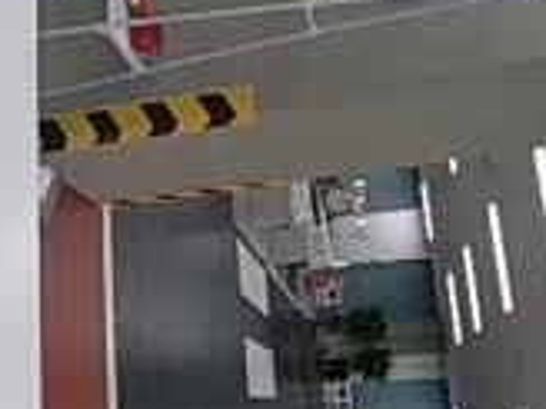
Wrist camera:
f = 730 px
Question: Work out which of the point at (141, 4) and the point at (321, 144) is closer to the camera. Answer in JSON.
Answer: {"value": "point at (141, 4)"}

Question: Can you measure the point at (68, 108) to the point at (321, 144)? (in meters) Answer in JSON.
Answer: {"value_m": 0.9}

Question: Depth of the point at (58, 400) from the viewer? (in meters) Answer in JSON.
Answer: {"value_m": 2.4}

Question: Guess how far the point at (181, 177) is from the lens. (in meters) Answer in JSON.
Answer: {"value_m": 2.8}

